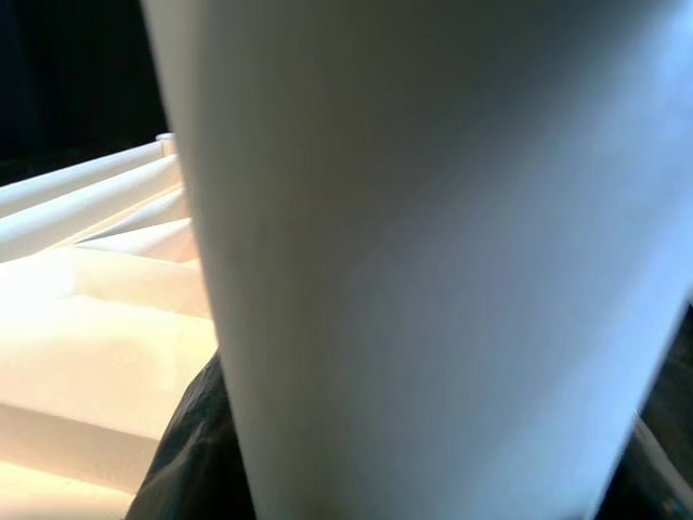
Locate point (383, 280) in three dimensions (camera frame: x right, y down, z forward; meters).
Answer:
(0.004, 0.003, 0.052)

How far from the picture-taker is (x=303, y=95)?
0.047m

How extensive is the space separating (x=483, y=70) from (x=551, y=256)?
0.072 feet

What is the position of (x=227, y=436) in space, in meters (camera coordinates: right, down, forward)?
(-0.017, 0.026, 0.061)

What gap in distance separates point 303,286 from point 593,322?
0.036 metres

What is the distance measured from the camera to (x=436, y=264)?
5.1 centimetres

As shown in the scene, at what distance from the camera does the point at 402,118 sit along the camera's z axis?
0.047 m

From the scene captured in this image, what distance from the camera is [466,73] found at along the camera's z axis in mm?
45

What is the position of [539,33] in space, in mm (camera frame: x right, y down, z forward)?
(19, -22, 44)

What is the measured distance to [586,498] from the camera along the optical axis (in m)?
0.060

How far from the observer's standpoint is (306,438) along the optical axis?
6.0 centimetres

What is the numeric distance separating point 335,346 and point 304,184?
0.021m

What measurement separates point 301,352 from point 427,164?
0.093 feet

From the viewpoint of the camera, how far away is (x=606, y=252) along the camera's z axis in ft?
0.167

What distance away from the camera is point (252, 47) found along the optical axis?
0.144 ft

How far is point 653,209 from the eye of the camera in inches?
1.99

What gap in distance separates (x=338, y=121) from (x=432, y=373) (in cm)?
3.2
